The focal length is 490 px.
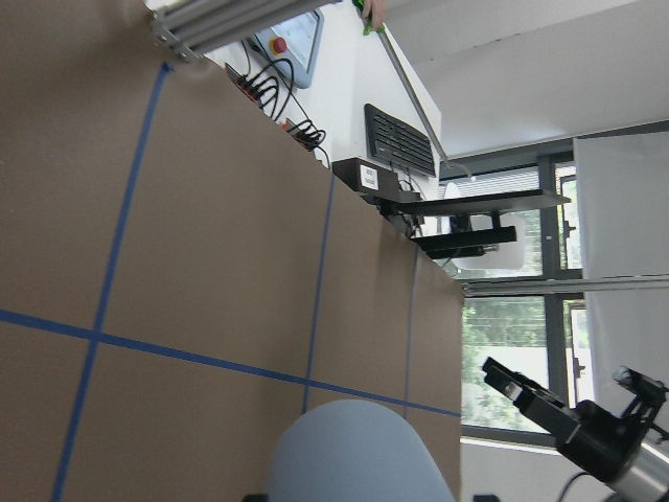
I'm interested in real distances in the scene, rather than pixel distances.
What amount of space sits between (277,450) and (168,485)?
471 mm

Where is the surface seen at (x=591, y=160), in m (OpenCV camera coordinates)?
(1.499, -0.541, 2.832)

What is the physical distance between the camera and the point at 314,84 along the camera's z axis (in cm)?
109.4

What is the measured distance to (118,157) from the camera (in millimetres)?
554

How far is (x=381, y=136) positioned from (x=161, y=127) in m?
0.817

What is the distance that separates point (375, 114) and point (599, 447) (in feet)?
3.254

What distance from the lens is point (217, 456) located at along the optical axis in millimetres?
648

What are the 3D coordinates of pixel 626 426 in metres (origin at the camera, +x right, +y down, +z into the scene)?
(0.344, 0.204, 0.569)

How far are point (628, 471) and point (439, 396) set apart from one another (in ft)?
2.625

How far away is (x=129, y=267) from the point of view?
55.6cm

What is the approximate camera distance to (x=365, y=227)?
104.4 centimetres

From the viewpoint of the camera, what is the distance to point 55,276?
0.486 m

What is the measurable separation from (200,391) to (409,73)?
1.283 metres

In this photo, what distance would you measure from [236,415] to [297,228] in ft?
1.048

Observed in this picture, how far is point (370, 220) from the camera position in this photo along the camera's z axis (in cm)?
107.0

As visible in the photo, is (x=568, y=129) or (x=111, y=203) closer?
(x=111, y=203)

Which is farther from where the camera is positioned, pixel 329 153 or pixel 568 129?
pixel 568 129

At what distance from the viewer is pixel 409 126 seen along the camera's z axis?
151.5 cm

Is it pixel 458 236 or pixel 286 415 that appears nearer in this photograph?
pixel 286 415

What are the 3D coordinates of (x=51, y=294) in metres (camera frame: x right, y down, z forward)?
(-0.281, 0.041, 0.482)

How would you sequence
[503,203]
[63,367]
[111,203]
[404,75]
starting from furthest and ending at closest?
1. [404,75]
2. [503,203]
3. [111,203]
4. [63,367]

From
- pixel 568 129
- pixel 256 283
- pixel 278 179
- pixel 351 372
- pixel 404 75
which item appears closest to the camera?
pixel 256 283

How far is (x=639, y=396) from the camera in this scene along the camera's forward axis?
0.573m
